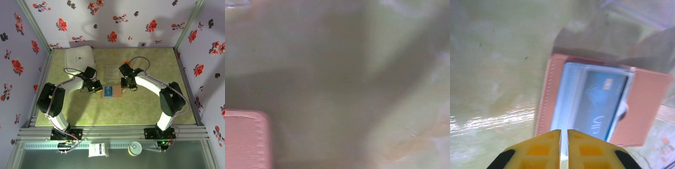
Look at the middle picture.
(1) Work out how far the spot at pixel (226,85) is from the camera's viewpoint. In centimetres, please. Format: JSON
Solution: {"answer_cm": 16}
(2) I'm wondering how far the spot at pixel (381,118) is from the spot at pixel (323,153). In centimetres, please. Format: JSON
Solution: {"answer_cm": 3}
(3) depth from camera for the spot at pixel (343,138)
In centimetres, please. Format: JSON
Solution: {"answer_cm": 16}
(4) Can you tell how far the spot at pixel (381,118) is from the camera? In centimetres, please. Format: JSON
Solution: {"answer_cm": 16}
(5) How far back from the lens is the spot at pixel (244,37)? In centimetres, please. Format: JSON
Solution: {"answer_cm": 16}
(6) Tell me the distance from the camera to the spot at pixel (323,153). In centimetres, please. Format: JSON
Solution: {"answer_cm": 16}
